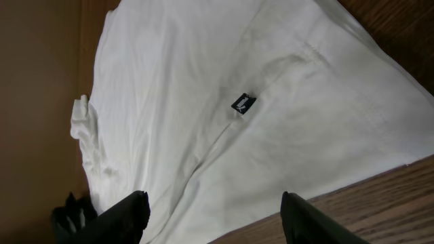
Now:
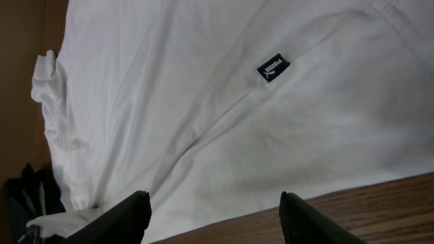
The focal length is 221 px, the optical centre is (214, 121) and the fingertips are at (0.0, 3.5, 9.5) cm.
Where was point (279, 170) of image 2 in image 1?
[263, 184]
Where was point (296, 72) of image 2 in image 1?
[262, 105]
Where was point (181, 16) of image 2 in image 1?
[177, 64]
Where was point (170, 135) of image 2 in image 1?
[178, 162]
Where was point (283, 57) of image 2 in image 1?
[248, 95]
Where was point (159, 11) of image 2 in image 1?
[160, 60]
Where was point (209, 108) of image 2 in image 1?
[203, 137]
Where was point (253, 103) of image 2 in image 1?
[235, 131]
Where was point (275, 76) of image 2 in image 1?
[246, 109]
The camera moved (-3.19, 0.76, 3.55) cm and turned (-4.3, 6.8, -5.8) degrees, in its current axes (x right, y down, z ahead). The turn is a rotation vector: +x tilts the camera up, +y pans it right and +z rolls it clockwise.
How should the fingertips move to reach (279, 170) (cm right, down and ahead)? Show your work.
Match in image 1: (263, 184)
Lens distortion: small
With the camera's turn undone = (263, 184) rotated by (4.3, -6.8, 5.8) degrees = (230, 169)
Shift in x = 230 - 279 = -49 px
Pixels from centre = 230 - 214 = 16 px
Depth = (focal length × move right - pixels from centre × move ahead) / shift = (221 × (-3.19) - 16 × 3.55) / (-49) = (-704.99 - 56.8) / (-49) = -761.79 / (-49) = 15.5 cm
Right of the camera = (x - centre x) × depth / focal length = (279 - 214) × 15.5 / 221 = 4.6 cm
Down from the camera = (y - centre y) × depth / focal length = (170 - 121) × 15.5 / 221 = 3.4 cm
From the fingertips = (right, down, depth) - fingertips = (4.6, 3.4, 15.5) - (0.0, 3.5, 9.5) = (4.6, -0.1, 6.0) cm
Between the fingers? no
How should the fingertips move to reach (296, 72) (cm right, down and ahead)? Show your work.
Match in image 1: (262, 105)
Lens distortion: small
With the camera's turn undone = (262, 105) rotated by (4.3, -6.8, 5.8) degrees = (238, 92)
Shift in x = 238 - 296 = -58 px
Pixels from centre = 238 - 214 = 24 px
Depth = (focal length × move right - pixels from centre × move ahead) / shift = (221 × (-3.19) - 24 × 3.55) / (-58) = (-704.99 - 85.2) / (-58) = -790.19 / (-58) = 13.6 cm
Right of the camera = (x - centre x) × depth / focal length = (296 - 214) × 13.6 / 221 = 5.0 cm
Down from the camera = (y - centre y) × depth / focal length = (72 - 121) × 13.6 / 221 = -3.0 cm
From the fingertips = (right, down, depth) - fingertips = (5.0, -3.0, 13.6) - (0.0, 3.5, 9.5) = (5.0, -6.5, 4.1) cm
Between the fingers? no
